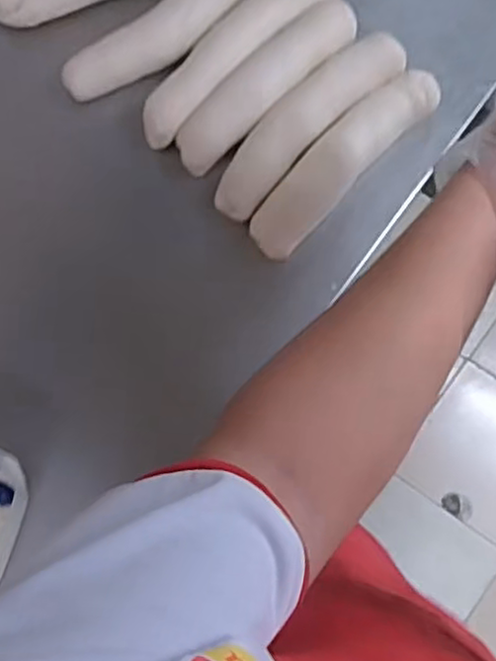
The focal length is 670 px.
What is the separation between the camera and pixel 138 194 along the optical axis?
2.552 ft

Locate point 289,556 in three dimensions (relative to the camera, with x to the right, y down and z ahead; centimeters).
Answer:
(1.8, 10.0, 28.7)

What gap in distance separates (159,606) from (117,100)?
24.50 inches

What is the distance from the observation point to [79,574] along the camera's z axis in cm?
23.3

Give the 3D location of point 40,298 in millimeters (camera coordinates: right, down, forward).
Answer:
(-235, -33, 749)

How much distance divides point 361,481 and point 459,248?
0.143 m

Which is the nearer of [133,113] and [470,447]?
[133,113]

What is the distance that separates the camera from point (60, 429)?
737 millimetres

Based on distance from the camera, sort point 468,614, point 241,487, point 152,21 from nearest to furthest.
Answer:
point 241,487 → point 152,21 → point 468,614

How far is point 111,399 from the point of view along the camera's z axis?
779 mm

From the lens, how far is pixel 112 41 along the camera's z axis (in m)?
0.696

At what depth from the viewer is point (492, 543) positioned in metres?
1.427

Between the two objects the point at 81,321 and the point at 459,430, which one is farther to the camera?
the point at 459,430

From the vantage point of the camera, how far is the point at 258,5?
27.93 inches

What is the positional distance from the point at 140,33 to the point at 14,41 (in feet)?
0.490

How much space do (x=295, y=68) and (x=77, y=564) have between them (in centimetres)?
59.3

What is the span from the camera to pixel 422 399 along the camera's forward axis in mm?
374

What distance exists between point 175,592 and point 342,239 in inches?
22.30

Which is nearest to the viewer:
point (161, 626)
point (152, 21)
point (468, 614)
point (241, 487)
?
point (161, 626)

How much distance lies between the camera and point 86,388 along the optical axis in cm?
76.2

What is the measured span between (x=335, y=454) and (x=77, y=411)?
0.479m

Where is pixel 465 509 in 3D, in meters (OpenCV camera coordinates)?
(0.460, 0.386, 1.433)

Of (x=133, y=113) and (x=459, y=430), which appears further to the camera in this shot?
(x=459, y=430)
